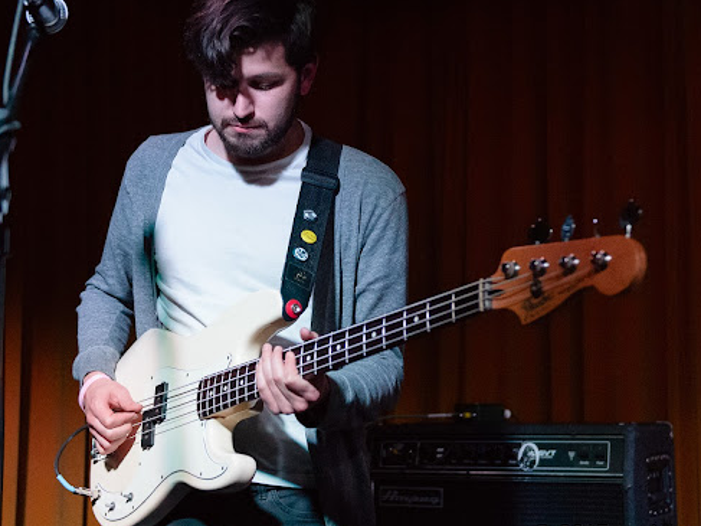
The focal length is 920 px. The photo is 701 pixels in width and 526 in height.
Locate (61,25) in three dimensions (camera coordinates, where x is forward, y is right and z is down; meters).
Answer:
(1.31, -0.41, -0.34)

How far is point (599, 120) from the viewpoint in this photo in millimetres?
4063

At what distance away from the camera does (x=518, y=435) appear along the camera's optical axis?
2.29 metres

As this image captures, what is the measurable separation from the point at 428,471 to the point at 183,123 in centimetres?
252

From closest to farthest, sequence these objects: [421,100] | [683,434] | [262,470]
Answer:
[262,470]
[683,434]
[421,100]

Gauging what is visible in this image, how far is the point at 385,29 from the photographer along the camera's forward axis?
4.71 meters

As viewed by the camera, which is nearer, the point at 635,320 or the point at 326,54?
the point at 635,320

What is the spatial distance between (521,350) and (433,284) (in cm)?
56

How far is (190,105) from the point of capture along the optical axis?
174 inches

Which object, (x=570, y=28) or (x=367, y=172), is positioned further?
(x=570, y=28)

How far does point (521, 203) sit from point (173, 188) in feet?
8.67

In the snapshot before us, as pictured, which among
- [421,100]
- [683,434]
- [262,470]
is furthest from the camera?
[421,100]

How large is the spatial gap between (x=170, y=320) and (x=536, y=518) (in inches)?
41.3

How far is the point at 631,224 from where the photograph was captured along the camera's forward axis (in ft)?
4.17

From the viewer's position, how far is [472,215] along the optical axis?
4315 mm

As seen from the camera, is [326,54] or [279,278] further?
[326,54]

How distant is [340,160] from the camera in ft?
5.82

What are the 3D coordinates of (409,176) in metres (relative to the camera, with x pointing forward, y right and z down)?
(4.54, 0.29, -0.43)

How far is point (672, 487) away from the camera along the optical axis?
2.38m

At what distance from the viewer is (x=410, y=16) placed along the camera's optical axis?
465 centimetres

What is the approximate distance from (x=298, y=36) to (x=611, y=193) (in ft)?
8.32

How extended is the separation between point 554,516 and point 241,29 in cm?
135

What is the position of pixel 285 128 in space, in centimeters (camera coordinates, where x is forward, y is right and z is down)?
(174, -12, -25)
